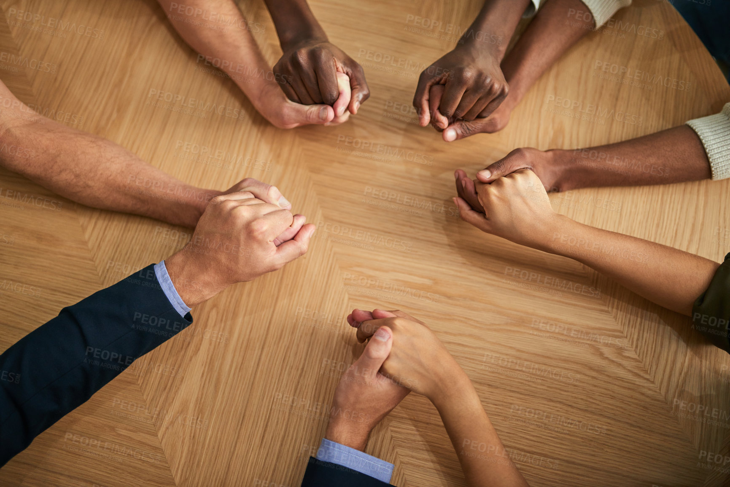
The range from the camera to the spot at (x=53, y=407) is 0.526 metres.
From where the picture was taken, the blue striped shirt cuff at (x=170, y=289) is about 0.565 metres away.
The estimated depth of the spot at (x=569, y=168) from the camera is 0.643 metres.
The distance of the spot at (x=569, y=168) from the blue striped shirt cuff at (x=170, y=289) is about 0.508 metres.
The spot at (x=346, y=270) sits 0.633 metres from the camera.
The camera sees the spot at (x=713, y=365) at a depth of 0.615 metres.
